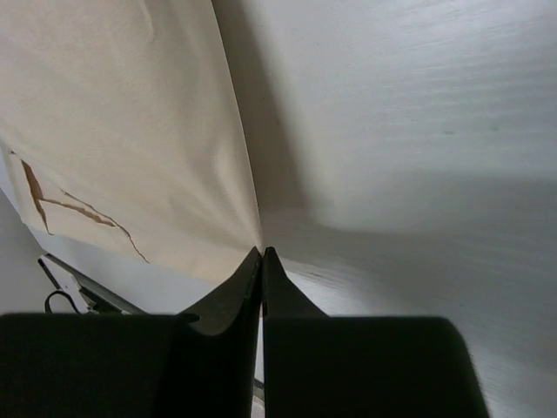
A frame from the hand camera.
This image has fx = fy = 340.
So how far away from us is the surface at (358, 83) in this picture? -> 10.8 centimetres or so.
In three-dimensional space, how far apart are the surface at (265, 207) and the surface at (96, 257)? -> The distance is about 39.4 centimetres.
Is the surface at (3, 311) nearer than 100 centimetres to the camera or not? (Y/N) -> Y
